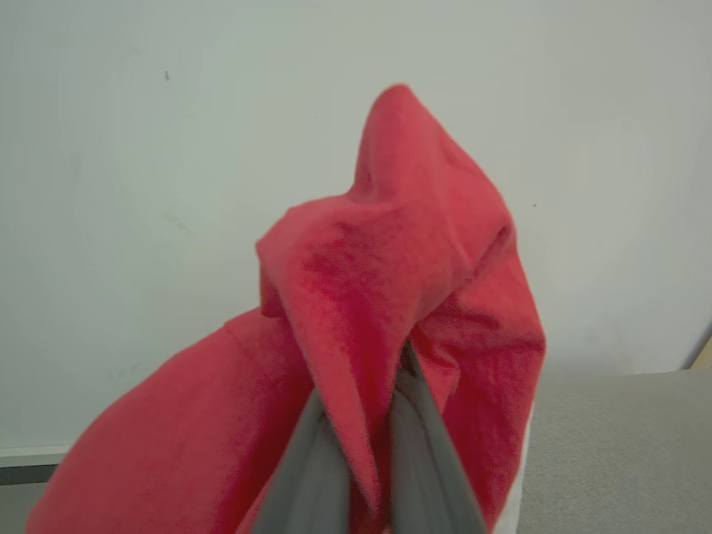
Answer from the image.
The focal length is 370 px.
Input: I need to know if the spot at <458, 22> is closer than 40 inches to the camera. True or false?
Output: True.
Input: Please tell me the depth of the spot at <671, 277> as seen from the camera.
Output: 26.2 inches.
Input: Find the distance between the spot at <118, 274> and the camera.
Output: 17.6 inches.
Input: what depth is the spot at <396, 71> at
Output: 17.5 inches.
Input: Is the spot at <159, 75> in excess of 30 inches from the lens? True or false?
Output: False.
